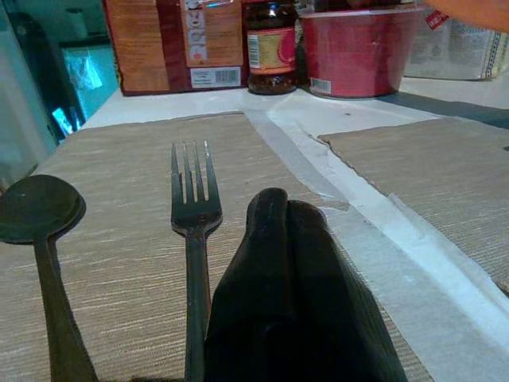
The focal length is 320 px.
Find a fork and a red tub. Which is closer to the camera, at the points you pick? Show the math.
Fork: pixel (196, 215), depth ≈ 15.9 cm
Red tub: pixel (358, 49), depth ≈ 32.1 cm
Depths: 15.9 < 32.1
Answer: fork
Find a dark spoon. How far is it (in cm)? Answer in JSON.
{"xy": [41, 207], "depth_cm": 16.3}
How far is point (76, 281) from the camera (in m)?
0.126
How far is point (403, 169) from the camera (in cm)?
19.4
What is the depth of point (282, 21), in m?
0.353
